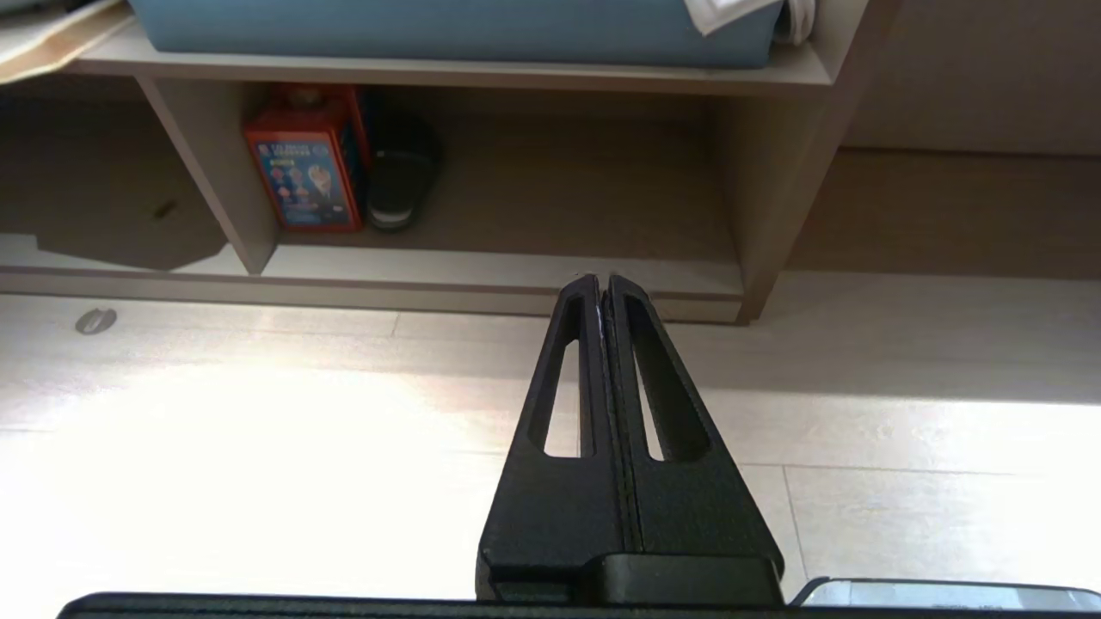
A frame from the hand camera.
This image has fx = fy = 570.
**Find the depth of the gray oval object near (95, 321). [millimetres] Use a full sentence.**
The distance between the lens and the gray oval object near (95, 321) is 916 mm.

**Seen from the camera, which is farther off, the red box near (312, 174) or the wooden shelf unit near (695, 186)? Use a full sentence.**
For the red box near (312, 174) versus the wooden shelf unit near (695, 186), the deeper object is the wooden shelf unit.

